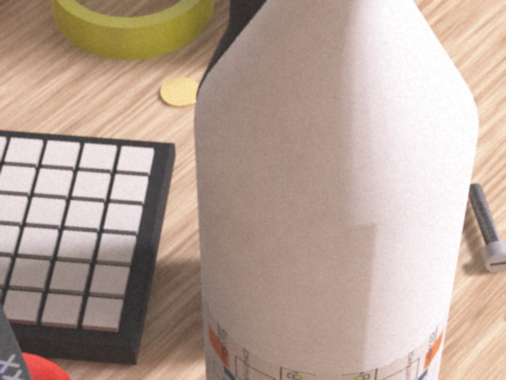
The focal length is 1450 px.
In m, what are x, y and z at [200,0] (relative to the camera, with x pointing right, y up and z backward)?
(-0.029, 0.104, -0.795)

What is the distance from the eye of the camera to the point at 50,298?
0.671 m

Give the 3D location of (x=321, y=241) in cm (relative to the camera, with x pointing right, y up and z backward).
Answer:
(2.0, -1.5, -42.6)

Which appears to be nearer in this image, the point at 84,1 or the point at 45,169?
the point at 45,169

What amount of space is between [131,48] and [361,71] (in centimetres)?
40.3

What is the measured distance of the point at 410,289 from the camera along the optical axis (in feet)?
1.493

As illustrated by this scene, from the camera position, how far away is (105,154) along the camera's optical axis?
730 mm

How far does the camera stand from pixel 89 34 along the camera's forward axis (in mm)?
791

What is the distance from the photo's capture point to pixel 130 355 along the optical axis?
25.95 inches

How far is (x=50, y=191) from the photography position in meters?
0.714

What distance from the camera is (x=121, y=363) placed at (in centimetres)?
66.5

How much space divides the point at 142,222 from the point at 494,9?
0.835ft

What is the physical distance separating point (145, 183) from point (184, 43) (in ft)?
0.388

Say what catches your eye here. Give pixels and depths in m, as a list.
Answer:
- bolt (488,231): 0.705 m

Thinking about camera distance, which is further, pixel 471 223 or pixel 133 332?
pixel 471 223

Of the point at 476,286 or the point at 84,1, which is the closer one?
the point at 476,286

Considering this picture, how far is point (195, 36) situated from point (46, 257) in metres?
0.181

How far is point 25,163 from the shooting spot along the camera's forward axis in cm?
72.7
